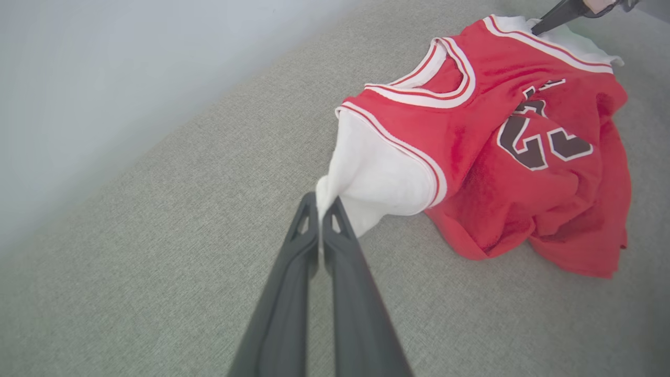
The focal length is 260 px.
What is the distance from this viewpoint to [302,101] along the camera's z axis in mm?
297

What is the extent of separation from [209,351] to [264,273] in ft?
0.22

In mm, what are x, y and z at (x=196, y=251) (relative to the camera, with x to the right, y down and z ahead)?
(-121, 61, 222)

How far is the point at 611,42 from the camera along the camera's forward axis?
1.051 feet

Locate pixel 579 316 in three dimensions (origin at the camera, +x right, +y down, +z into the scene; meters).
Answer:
(0.192, 0.105, 0.189)

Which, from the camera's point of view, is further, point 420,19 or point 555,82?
point 420,19

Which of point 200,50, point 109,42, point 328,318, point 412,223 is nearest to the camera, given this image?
point 328,318

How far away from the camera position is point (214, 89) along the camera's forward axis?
46.3 centimetres

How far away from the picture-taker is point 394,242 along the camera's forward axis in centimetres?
21.3

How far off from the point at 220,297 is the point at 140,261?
88 mm

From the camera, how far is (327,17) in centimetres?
55.6

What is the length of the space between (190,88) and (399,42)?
34.4 centimetres

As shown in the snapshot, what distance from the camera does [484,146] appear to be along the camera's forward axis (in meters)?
0.21

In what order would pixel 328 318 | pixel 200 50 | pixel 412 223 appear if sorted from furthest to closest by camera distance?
pixel 200 50 > pixel 412 223 > pixel 328 318

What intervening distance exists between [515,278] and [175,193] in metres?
0.32

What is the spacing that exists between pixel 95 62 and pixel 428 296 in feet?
1.54

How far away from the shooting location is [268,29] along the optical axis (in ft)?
1.54

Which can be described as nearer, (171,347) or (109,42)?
(171,347)

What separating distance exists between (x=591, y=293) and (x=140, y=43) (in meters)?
0.57

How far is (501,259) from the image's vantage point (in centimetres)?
20.5

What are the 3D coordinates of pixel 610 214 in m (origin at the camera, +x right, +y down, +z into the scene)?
(0.217, 0.026, 0.190)

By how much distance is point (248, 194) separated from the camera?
243mm

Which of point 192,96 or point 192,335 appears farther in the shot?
point 192,96
